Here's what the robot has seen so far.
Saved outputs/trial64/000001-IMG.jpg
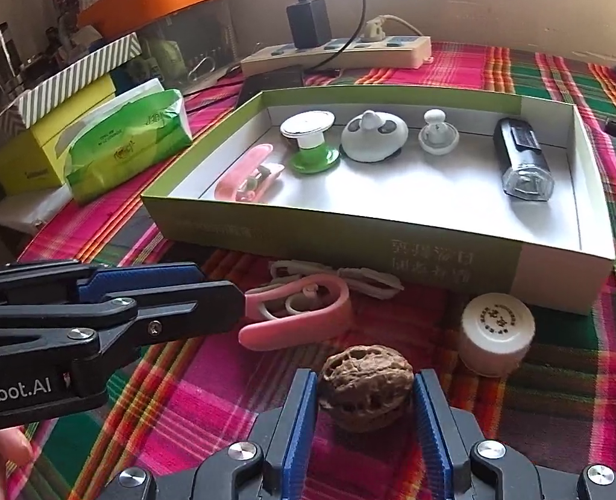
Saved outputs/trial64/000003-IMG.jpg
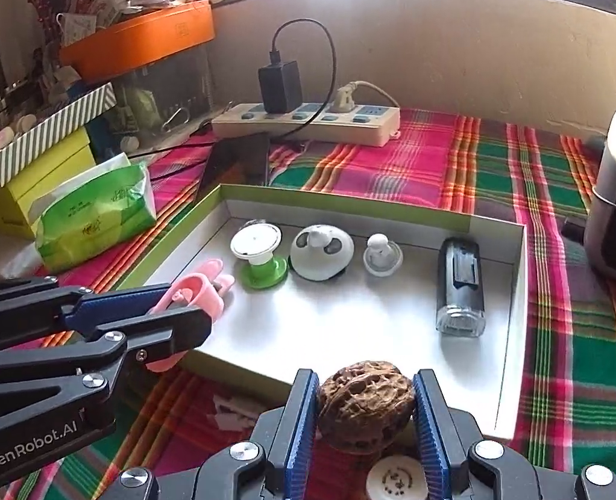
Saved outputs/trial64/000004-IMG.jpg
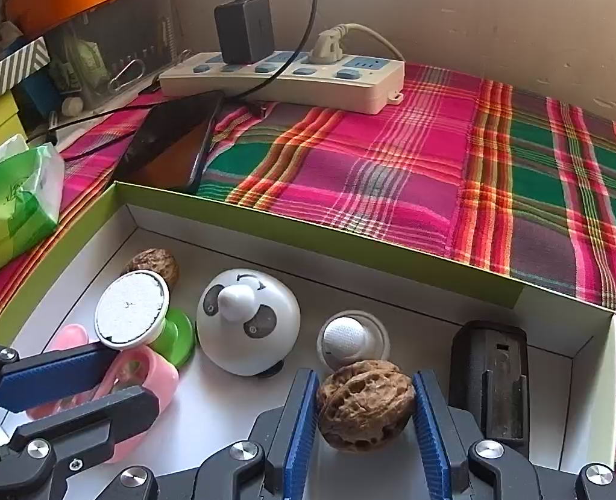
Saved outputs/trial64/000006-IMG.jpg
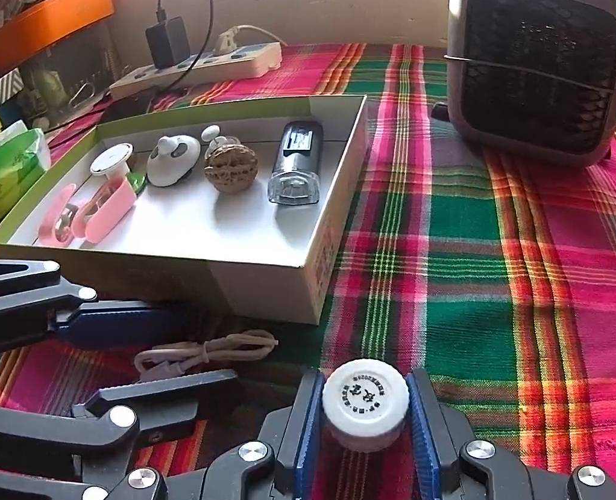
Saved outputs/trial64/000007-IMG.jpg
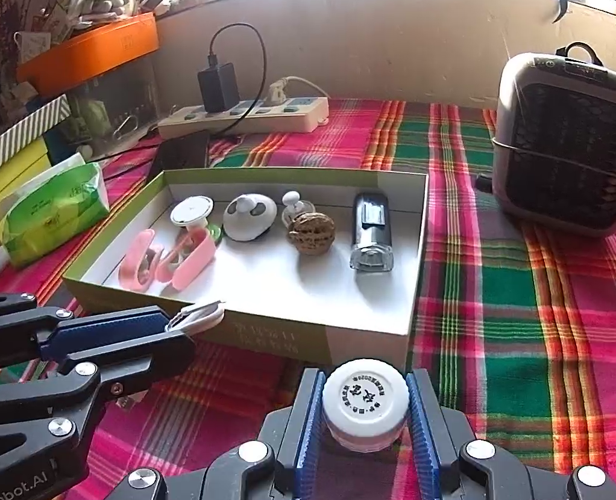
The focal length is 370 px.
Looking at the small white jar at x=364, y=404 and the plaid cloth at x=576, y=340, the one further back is the plaid cloth.
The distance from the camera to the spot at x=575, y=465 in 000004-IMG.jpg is 0.08m.
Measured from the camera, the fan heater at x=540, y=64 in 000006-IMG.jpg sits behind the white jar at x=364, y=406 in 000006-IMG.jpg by 0.06m.
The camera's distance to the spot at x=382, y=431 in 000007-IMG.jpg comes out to 0.09m.
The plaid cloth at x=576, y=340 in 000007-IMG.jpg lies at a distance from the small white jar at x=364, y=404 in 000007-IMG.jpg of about 0.15m.
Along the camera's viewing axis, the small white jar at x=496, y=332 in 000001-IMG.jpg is 0.11m out.
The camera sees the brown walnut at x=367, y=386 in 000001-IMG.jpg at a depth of 0.10m.
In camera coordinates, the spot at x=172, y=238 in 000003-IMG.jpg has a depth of 0.27m.
